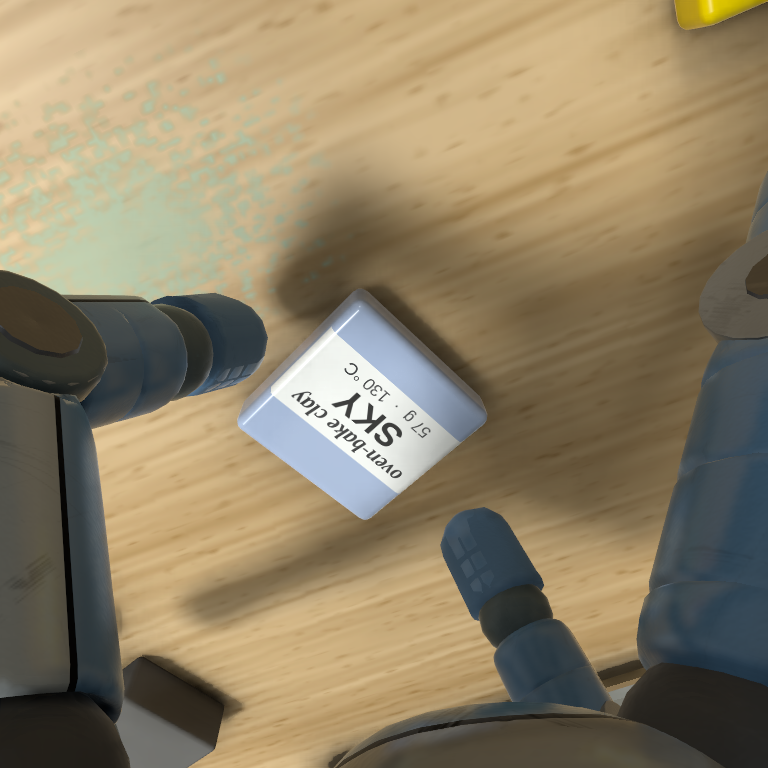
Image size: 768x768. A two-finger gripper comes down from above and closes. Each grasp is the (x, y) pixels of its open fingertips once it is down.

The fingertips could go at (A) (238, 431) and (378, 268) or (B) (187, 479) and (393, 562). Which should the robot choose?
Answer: A

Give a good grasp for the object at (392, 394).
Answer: [[266, 321], [446, 473]]

